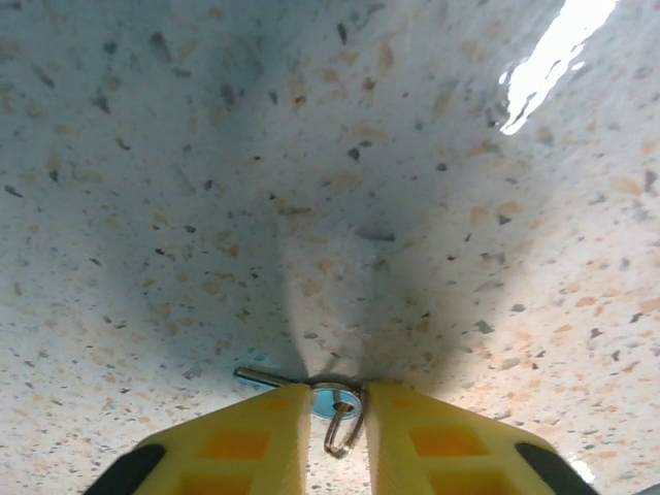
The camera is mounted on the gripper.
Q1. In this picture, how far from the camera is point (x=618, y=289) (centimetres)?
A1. 6.9 centimetres

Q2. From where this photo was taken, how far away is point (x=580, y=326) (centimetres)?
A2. 7.5 centimetres

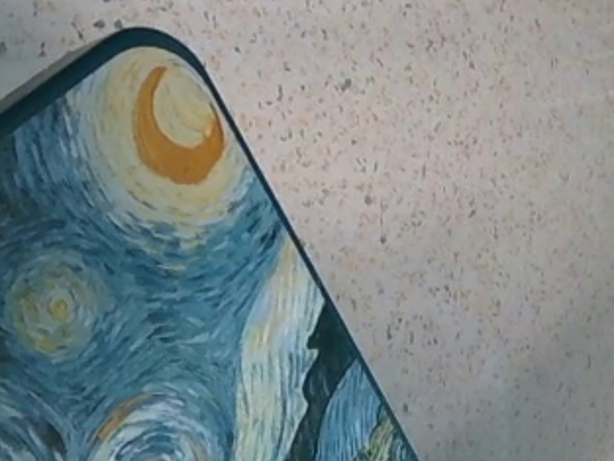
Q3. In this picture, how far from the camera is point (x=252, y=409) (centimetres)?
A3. 13.4 centimetres

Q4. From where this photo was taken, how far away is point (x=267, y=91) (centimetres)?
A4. 25.8 centimetres

